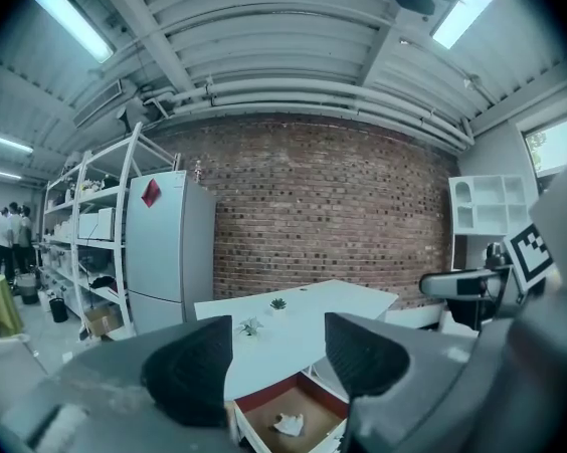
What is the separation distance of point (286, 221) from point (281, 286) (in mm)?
616

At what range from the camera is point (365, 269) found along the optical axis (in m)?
1.37

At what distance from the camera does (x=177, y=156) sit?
1360 mm

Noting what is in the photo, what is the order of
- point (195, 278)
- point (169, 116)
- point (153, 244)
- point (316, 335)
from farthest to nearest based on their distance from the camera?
point (169, 116) > point (195, 278) > point (153, 244) > point (316, 335)

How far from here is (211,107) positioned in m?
1.28

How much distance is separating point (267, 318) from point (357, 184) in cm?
143.0

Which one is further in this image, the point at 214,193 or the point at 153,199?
the point at 214,193

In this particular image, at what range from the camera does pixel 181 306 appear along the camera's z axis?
75.9cm

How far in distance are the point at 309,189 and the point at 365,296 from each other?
1.02 m

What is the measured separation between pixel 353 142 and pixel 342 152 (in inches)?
8.06

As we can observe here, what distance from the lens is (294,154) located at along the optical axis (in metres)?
1.45

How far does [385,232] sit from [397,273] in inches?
18.57

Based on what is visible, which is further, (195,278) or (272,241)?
(272,241)

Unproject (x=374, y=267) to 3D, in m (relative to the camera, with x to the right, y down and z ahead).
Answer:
(0.918, 0.403, 1.374)

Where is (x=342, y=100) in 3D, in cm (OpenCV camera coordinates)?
(59.9, -126.2, 124.3)

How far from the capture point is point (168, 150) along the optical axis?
4.750 feet

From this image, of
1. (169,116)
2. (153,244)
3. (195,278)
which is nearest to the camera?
(153,244)

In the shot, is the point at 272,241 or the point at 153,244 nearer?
the point at 153,244

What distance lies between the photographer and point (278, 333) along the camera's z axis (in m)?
0.50

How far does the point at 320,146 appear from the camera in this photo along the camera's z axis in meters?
1.46

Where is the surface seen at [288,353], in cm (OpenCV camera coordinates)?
(2.0, 40.6, 39.6)

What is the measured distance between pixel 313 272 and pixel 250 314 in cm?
84.9

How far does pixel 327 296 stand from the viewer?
918 mm
